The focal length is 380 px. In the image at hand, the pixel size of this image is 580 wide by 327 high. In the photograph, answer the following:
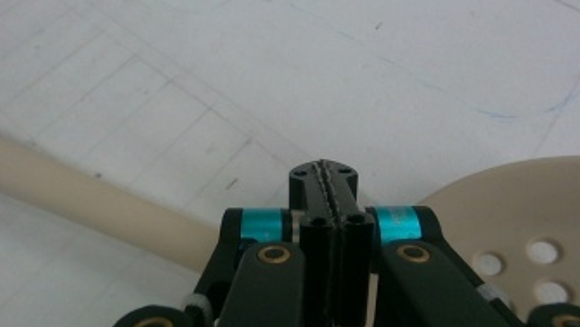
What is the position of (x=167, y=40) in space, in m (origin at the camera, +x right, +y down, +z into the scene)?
(-0.048, -0.048, 0.147)

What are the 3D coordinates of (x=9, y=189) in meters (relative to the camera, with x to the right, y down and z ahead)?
(-0.090, 0.008, 0.117)

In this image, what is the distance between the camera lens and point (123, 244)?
0.110m

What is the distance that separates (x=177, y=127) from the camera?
129 mm

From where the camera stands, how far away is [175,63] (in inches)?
5.58

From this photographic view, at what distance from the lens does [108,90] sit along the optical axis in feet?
0.444

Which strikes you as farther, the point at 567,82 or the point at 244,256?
the point at 567,82

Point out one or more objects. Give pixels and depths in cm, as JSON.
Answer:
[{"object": "slotted spoon", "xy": [572, 232], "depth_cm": 9.7}]

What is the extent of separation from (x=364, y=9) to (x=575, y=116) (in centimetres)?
8.7

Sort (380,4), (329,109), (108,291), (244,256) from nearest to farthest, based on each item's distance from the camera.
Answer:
(244,256) → (108,291) → (329,109) → (380,4)

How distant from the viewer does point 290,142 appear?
5.02 inches

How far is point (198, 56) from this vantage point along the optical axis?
0.471ft

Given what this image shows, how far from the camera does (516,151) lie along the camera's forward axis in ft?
0.421

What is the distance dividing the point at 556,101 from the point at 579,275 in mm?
71

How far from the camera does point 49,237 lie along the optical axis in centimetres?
11.1

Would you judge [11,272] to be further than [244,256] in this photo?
Yes
